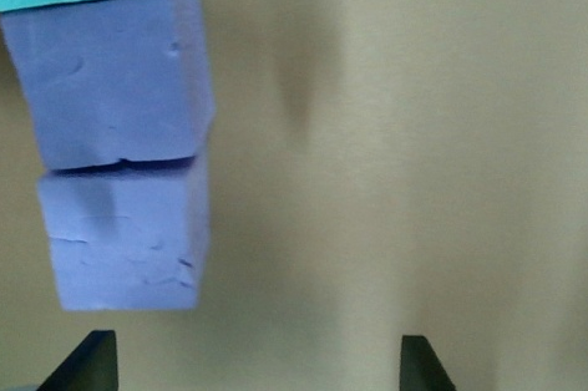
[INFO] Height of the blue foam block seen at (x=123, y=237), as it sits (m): 0.06
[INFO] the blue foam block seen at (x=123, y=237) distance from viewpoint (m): 0.19
